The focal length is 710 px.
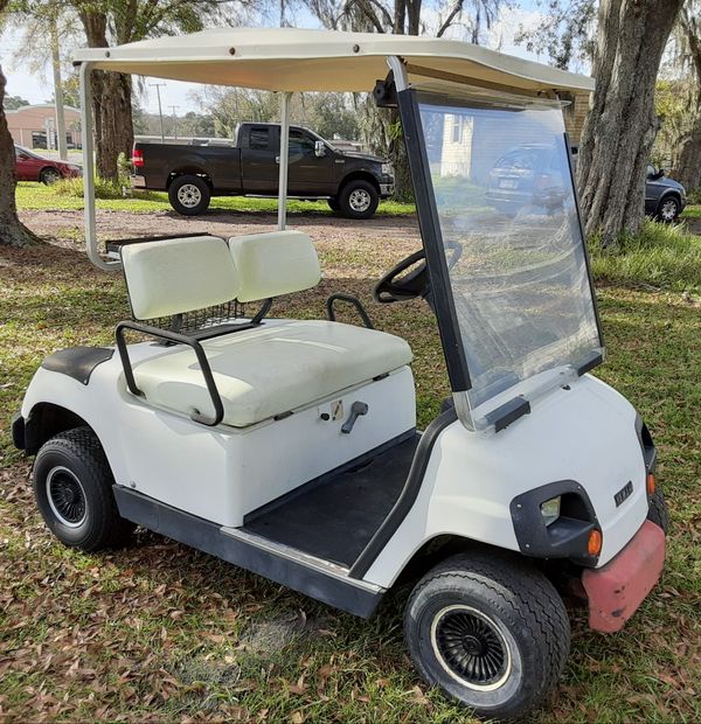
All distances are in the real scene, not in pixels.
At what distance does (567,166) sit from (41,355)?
3984 millimetres

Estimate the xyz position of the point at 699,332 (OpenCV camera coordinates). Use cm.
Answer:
(300, -26, 610)

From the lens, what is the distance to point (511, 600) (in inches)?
77.0

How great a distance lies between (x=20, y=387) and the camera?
4.51 m

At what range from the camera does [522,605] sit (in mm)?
1949

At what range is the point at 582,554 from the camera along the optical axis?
196 cm

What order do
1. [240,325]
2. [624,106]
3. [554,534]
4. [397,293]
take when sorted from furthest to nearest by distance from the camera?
[624,106]
[240,325]
[397,293]
[554,534]

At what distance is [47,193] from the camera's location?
16.9 m

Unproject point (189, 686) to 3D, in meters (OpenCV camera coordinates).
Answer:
(-0.51, 1.02, 2.23)

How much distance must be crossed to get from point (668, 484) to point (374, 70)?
2.41 meters

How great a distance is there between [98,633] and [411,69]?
2116 millimetres

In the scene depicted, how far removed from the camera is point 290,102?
11.9ft

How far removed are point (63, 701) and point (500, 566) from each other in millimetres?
1384

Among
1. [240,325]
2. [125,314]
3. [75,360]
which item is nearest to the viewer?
[75,360]

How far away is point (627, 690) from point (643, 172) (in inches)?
276

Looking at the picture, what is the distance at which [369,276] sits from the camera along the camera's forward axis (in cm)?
805

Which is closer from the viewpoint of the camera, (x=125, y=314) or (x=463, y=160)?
(x=463, y=160)

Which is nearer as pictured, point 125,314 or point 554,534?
point 554,534

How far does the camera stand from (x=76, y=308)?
6402mm

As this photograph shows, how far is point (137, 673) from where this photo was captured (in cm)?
228

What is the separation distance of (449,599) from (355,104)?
51.8 feet

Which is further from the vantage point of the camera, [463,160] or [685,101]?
[685,101]

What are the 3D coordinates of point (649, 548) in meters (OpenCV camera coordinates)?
(0.94, 0.59, 2.23)
